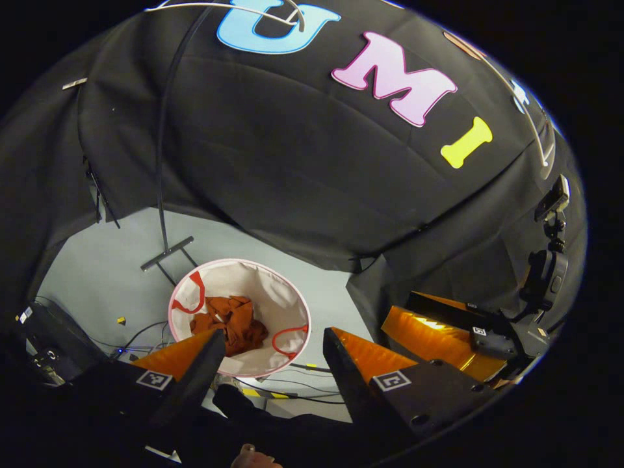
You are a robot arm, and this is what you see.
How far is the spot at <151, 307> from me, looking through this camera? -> 0.691 m
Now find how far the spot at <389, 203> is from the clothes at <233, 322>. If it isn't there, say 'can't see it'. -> 0.849 m
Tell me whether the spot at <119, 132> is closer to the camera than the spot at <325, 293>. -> Yes
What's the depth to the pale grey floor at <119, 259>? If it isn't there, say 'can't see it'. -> 0.722 m
